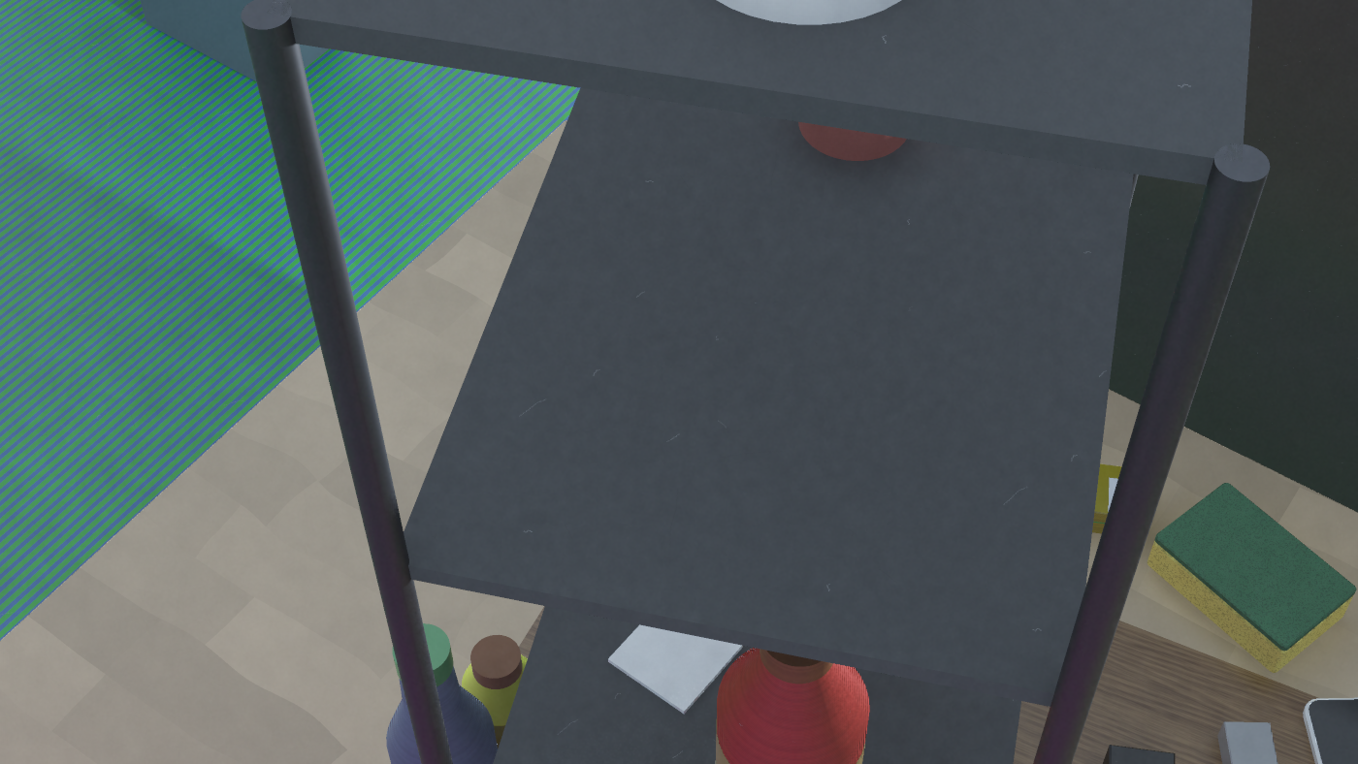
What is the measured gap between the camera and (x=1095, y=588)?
569mm

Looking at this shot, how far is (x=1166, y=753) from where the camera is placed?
3.765ft

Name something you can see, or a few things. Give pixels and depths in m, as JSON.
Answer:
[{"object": "tile", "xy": [672, 663], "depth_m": 0.921}]

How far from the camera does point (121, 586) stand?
1263 mm

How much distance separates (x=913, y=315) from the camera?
737 mm

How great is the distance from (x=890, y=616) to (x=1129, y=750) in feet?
1.837

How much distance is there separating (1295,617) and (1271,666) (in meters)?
0.037

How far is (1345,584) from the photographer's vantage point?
121.7 centimetres

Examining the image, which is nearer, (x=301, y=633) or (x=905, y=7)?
(x=905, y=7)

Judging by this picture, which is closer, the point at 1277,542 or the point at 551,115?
the point at 1277,542

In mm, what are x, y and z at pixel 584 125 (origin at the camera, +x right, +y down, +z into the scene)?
(-41, -111, 807)

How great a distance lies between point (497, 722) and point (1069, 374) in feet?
1.720

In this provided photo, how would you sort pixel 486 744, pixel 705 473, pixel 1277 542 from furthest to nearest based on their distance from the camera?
pixel 1277 542
pixel 486 744
pixel 705 473

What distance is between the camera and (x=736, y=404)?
0.709m

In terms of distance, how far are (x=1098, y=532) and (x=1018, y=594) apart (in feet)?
2.142

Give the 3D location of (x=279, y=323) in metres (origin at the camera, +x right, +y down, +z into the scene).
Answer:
(-0.492, -0.072, 2.290)

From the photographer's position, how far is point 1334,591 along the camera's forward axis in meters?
1.213

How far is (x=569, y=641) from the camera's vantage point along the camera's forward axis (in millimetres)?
933
